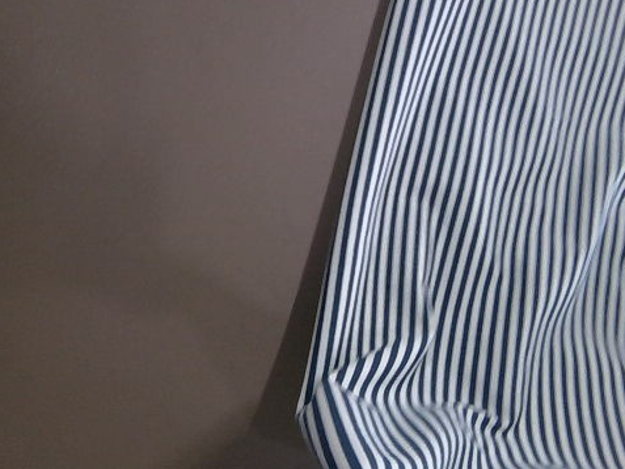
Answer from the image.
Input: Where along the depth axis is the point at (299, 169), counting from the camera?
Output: Roughly 29.4 centimetres from the viewpoint.
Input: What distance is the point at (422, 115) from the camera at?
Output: About 31.2 centimetres.
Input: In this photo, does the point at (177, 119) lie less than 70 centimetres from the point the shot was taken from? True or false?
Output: True.
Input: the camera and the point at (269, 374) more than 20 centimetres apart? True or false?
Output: True.
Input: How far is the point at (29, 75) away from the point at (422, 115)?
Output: Best guess: 18.5 centimetres.
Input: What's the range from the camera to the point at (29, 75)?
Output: That's 26.8 centimetres.
